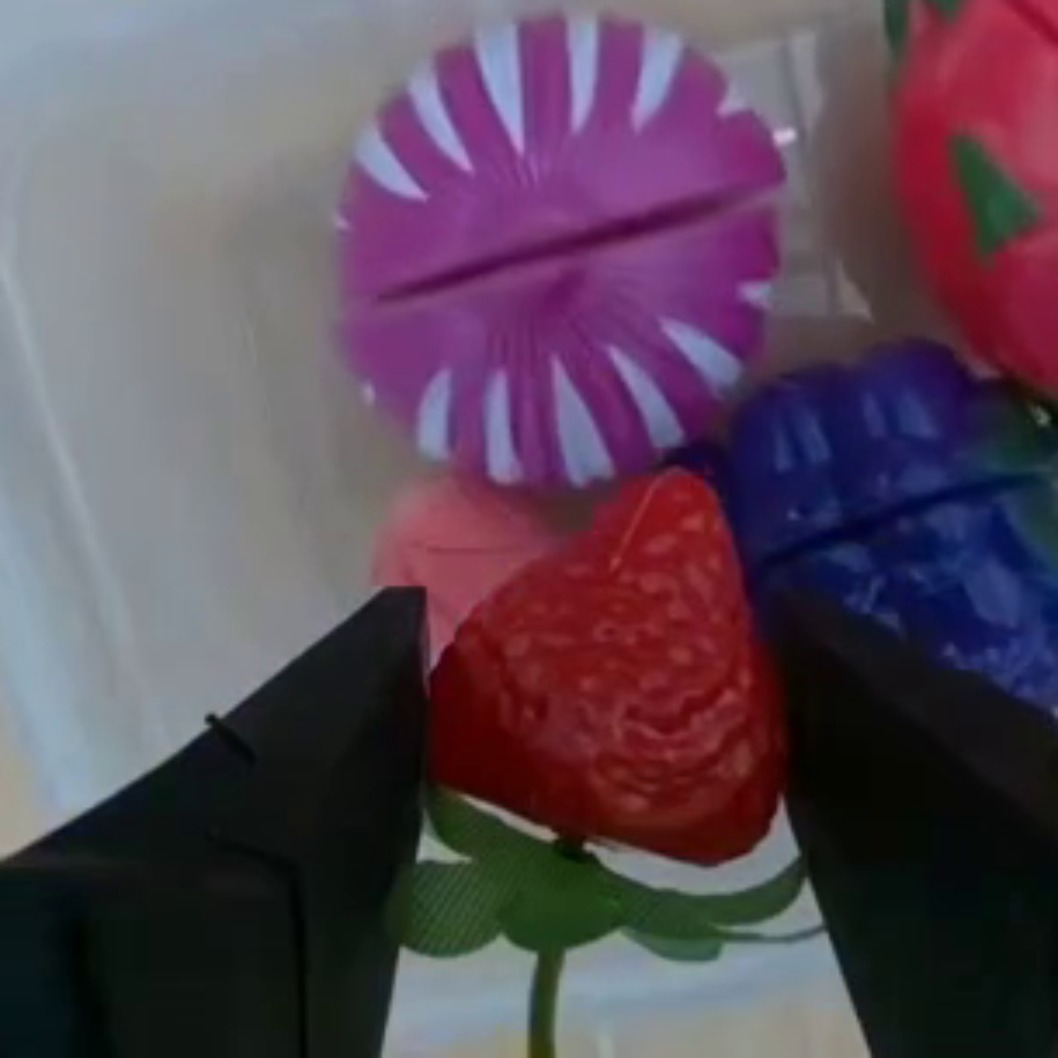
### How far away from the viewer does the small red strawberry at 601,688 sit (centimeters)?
It's roughly 8.7 cm from the lens.

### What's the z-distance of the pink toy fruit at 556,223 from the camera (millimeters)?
The depth is 118 mm.

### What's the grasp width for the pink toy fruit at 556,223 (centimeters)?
roughly 4.8 cm

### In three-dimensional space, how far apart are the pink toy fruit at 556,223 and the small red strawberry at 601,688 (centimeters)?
approx 5.3 cm

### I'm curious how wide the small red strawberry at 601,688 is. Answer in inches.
That'd be about 1.1 in.

